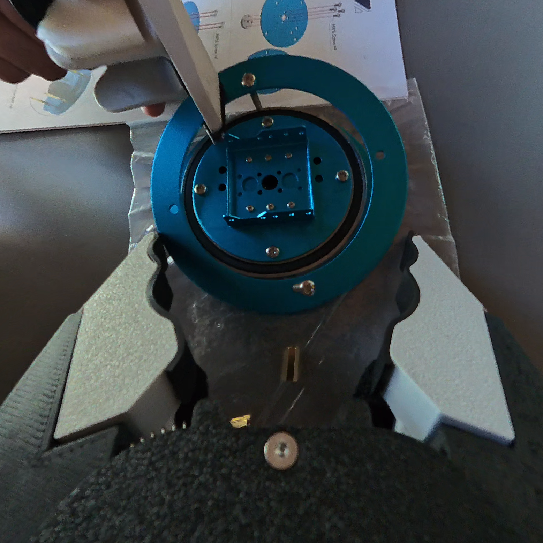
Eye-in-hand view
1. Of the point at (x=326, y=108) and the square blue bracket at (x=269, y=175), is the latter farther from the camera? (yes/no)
No.
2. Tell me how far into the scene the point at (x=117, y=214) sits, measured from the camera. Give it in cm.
17.3 cm.
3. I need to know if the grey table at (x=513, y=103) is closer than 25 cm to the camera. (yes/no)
Yes.
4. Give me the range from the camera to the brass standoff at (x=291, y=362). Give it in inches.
5.4 in.
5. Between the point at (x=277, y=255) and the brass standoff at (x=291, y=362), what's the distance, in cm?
5.2 cm.
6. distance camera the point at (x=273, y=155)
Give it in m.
0.142 m.
